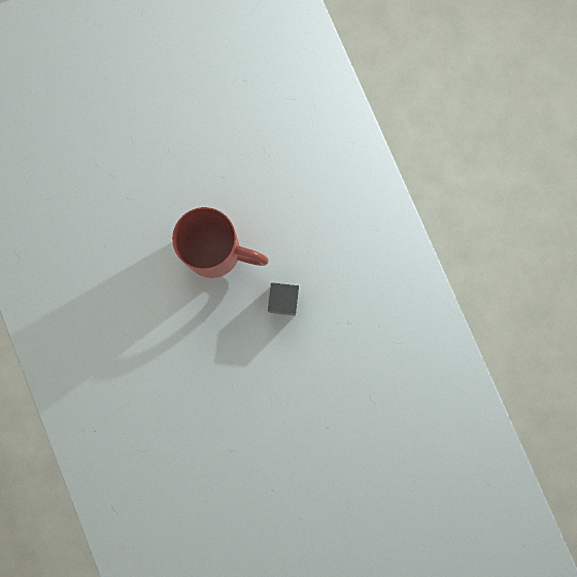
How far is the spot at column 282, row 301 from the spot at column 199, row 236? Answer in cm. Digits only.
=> 13
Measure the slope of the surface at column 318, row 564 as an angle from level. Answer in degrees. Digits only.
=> 0
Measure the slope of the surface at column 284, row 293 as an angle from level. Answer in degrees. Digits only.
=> 0
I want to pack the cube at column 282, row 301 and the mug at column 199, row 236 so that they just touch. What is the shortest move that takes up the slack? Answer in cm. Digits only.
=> 2
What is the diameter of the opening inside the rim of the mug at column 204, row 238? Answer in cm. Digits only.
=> 7
